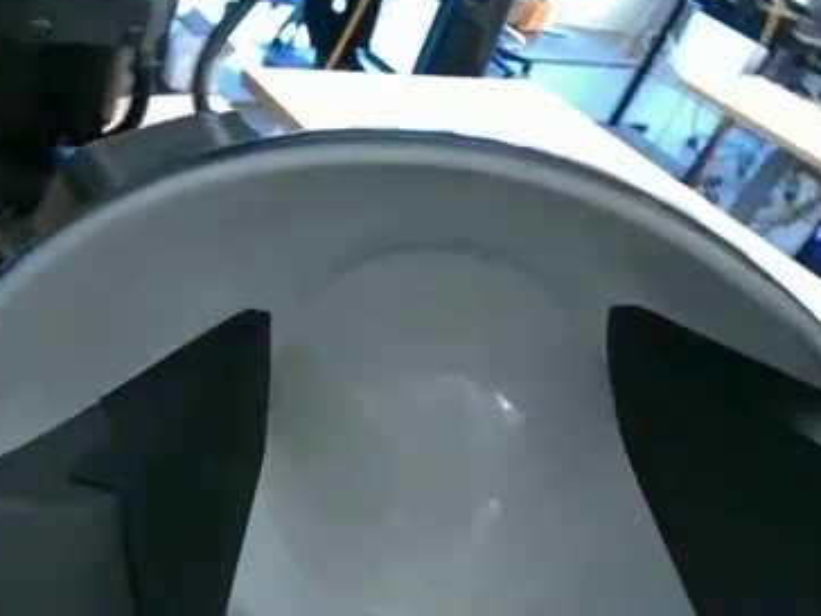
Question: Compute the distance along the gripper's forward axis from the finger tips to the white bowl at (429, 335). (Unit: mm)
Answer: 7 mm.

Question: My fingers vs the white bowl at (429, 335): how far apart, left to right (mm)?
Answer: 2 mm left.

